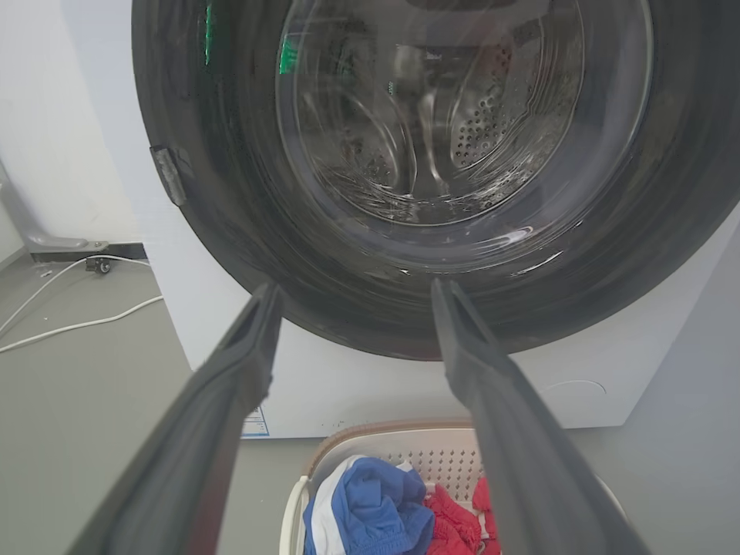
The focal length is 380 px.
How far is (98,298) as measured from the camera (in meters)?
0.93

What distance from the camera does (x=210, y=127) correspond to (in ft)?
0.95

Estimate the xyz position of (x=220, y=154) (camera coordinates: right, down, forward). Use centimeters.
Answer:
(-12.0, -9.9, 30.2)

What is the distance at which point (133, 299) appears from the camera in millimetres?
926

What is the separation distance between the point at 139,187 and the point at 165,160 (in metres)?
0.07

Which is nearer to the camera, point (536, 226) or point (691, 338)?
point (536, 226)

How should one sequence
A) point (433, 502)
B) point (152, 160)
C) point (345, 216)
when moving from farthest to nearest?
point (433, 502) → point (345, 216) → point (152, 160)

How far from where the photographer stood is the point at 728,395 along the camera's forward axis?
2.060 feet

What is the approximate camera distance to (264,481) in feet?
1.79

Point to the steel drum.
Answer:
[478, 131]

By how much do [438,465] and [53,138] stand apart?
1.09 meters

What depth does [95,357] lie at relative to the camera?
0.77m

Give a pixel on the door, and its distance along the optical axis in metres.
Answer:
[223,208], 0.322 metres

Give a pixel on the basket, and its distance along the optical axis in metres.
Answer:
(424,442), 0.459 metres

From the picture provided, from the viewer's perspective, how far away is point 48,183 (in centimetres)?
93.8

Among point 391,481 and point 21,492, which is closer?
point 391,481

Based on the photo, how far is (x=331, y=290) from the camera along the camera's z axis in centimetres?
37.4

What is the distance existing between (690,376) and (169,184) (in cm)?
86.7

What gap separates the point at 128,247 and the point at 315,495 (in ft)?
3.15

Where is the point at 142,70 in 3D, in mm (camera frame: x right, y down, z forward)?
(-163, -148, 262)
